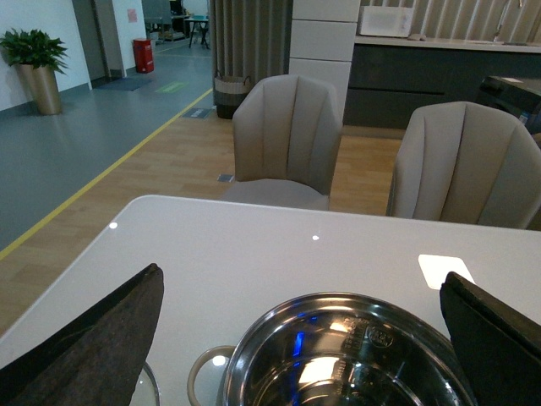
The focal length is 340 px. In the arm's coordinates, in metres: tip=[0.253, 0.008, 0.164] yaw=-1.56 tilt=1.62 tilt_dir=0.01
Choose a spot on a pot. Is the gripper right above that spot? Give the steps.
Pot: at (254, 338)
Going straight down, the gripper lands: below the picture
Offset right in the picture ≈ -0.017 m
Offset up in the picture ≈ 0.160 m
Picture right, in the arm's axes = (cos(yaw), sin(yaw)) = (cos(-1.56), sin(-1.56)) = (0.011, -1.000)
Picture up, in the arm's axes = (-sin(yaw), cos(yaw)) = (1.000, 0.011)
Move = offset right × picture right + offset up × picture up = -0.017 × (0.011, -1.000) + 0.160 × (1.000, 0.011) = (0.160, 0.019) m
New position = tip + move = (0.253, 0.008) + (0.160, 0.019) = (0.413, 0.027) m
Distance to move = √(0.160² + 0.019²) = 0.161 m
Lined up (within 0.02 m)? 0.161 ≥ 0.02, so no
